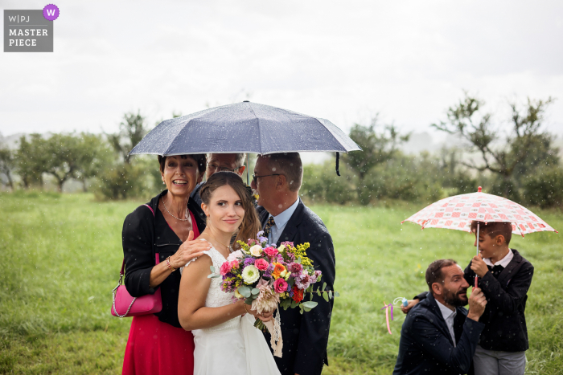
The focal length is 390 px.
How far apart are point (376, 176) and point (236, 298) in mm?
22083

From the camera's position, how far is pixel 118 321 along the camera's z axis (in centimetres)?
682

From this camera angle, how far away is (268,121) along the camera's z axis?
2506 mm

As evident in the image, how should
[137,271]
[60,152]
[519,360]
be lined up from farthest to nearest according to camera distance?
1. [60,152]
2. [519,360]
3. [137,271]

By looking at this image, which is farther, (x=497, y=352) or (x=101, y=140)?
(x=101, y=140)

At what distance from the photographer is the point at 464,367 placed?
321 centimetres

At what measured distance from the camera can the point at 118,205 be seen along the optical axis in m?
19.9

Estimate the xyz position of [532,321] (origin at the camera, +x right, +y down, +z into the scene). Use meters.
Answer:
(4.19, 2.24, 6.54)

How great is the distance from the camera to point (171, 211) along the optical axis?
2.88m

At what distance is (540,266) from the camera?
9781mm

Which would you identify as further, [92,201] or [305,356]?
[92,201]

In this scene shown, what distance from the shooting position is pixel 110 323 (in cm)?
673

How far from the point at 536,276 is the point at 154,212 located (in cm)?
944

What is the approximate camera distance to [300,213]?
9.77 feet

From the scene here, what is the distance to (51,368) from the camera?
5.32 meters

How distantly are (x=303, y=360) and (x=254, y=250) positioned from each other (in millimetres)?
1002

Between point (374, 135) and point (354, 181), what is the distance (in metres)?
4.53

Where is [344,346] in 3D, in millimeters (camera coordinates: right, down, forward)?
(960, 2422, 5949)

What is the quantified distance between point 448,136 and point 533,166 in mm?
5463

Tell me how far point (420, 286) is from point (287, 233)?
21.7ft

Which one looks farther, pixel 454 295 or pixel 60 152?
pixel 60 152

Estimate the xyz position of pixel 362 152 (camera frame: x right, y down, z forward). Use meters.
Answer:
(4.74, -2.03, 22.95)

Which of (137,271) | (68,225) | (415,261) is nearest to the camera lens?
(137,271)
